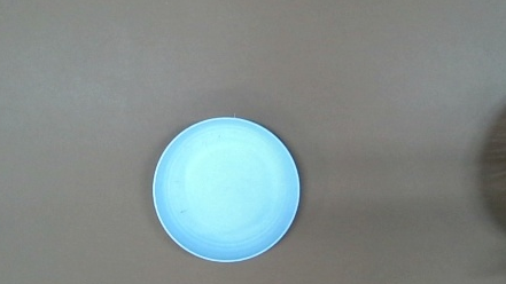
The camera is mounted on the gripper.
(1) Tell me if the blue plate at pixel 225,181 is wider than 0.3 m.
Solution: no
